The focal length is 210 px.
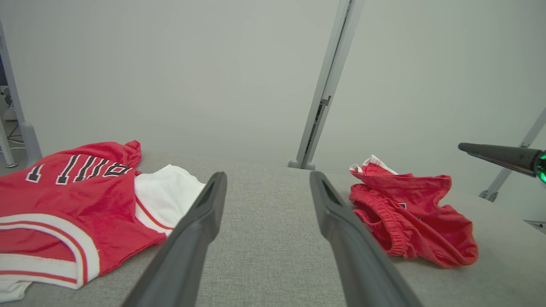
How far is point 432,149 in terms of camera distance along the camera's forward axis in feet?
2.884

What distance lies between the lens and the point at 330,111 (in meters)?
0.778

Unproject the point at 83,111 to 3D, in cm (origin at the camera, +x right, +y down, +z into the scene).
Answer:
(-62.6, -12.5, 67.3)

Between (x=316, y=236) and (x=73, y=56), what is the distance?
2.722 ft

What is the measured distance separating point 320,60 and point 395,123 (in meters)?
0.389

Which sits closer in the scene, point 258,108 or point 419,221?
point 419,221

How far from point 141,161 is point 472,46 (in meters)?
1.070

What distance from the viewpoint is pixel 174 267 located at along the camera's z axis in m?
0.060

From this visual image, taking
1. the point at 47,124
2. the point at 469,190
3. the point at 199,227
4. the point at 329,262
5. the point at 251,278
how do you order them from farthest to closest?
the point at 469,190
the point at 47,124
the point at 329,262
the point at 251,278
the point at 199,227

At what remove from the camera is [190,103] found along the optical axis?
0.708m

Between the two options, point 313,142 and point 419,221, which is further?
point 313,142

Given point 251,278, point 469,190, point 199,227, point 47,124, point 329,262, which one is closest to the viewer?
point 199,227

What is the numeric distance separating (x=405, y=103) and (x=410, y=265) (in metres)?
0.688

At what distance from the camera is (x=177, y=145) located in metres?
0.765

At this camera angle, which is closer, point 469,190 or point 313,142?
point 313,142

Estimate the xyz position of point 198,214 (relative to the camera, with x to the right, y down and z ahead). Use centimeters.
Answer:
(-2.8, 2.4, 7.9)

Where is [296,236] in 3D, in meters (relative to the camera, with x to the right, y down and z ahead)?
(0.030, 0.113, 0.275)

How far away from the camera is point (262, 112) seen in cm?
74.9

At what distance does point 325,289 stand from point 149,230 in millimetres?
193

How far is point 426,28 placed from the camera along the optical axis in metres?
0.679

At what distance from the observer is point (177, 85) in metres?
0.678

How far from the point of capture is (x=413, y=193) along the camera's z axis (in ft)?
1.014

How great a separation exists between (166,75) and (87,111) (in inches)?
11.56
